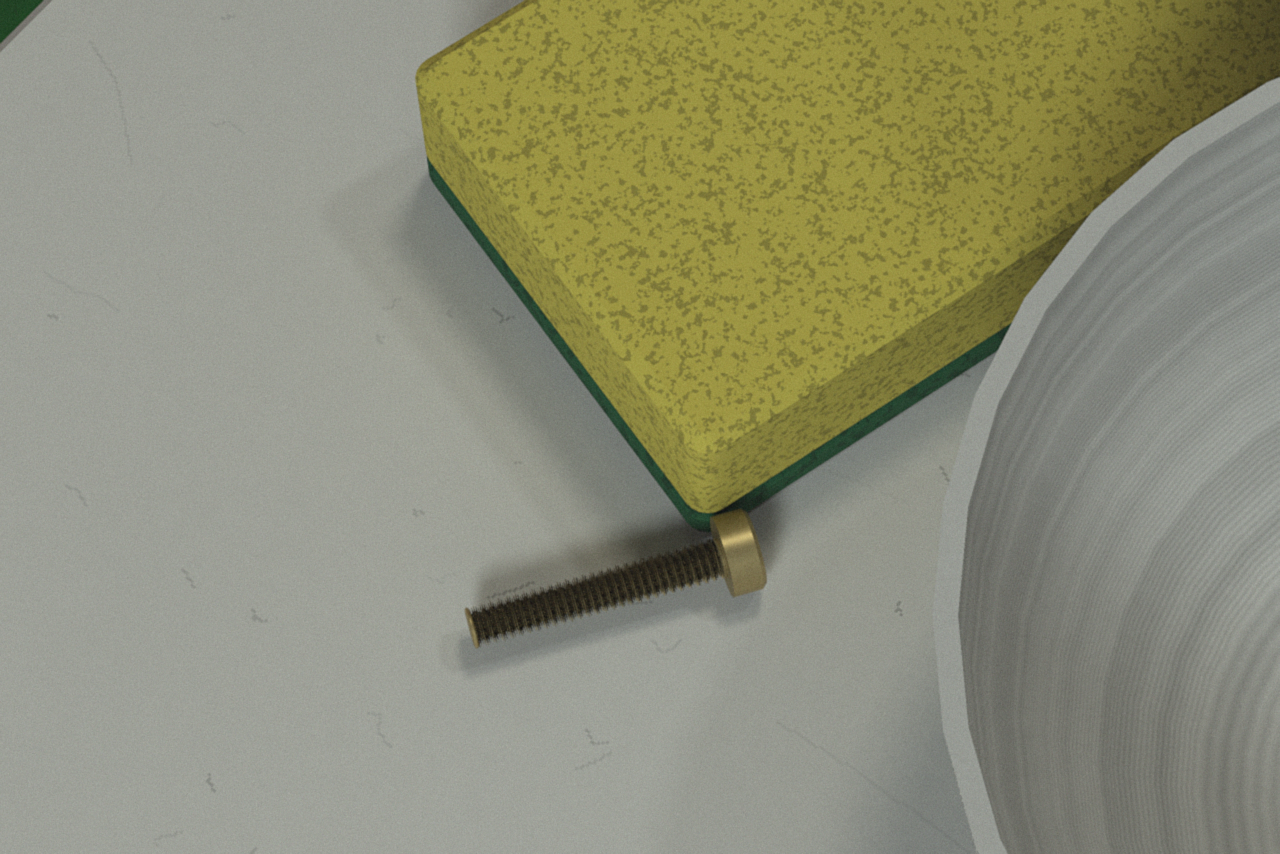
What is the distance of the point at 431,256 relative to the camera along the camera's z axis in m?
0.59

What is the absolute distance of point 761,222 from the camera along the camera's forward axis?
21.80 inches

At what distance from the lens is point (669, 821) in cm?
55.2

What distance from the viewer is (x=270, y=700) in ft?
1.84

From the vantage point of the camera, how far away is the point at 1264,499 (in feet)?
1.82

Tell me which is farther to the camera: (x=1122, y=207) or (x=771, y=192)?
(x=771, y=192)

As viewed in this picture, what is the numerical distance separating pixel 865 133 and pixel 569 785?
97 millimetres

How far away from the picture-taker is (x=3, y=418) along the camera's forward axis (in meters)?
0.58

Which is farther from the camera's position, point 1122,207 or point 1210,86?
point 1210,86

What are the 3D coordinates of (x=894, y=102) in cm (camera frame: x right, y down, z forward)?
(3.5, -4.4, 56.1)

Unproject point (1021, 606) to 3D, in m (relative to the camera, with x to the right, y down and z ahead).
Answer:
(0.048, 0.023, 0.522)

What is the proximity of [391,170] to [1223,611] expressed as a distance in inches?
5.33

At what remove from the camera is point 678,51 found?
0.56 metres

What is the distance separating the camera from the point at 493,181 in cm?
55.9

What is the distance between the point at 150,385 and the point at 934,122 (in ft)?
0.38

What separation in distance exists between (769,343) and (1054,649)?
56 millimetres

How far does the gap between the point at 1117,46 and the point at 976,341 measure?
0.147 feet

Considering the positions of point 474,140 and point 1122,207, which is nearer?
point 1122,207

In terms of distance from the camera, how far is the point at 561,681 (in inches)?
22.08

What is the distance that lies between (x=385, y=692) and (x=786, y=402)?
0.07 m

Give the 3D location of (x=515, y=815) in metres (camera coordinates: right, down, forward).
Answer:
(-0.017, 0.052, 0.553)
